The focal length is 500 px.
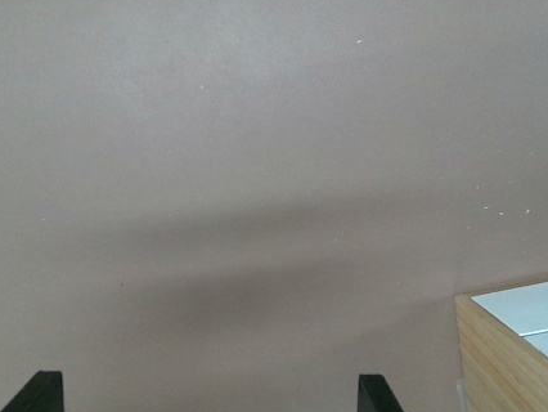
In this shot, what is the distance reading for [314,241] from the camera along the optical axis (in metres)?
0.557

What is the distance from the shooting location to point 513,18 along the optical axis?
53.0 cm

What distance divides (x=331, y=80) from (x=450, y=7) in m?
0.145

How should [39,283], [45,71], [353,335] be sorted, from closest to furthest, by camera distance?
[45,71], [39,283], [353,335]

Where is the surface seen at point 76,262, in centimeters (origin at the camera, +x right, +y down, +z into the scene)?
(-21.8, 6.2, 53.8)

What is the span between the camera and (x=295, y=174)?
1.775 feet

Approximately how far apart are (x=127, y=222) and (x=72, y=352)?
165 millimetres

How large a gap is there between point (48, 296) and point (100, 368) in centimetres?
10.3

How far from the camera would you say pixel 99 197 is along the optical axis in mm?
527

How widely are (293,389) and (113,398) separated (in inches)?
8.24

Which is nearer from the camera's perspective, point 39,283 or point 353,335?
point 39,283

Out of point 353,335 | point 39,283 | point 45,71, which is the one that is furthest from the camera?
point 353,335

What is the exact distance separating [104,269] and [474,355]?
0.417 metres

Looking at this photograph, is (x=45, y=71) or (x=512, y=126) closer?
(x=45, y=71)

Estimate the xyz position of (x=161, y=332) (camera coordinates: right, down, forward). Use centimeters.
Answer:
(-12.8, 14.4, 56.2)

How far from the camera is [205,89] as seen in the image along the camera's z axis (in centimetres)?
51.6

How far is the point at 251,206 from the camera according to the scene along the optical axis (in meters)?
0.544

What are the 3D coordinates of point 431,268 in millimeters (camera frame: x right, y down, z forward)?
(177, 70, 574)

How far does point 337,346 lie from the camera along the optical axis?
1.910 feet

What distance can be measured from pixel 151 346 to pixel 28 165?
242mm

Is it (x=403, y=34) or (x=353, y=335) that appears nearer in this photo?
(x=403, y=34)

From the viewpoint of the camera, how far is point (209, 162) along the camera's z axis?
53.1 centimetres

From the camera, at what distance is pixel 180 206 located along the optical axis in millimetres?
537
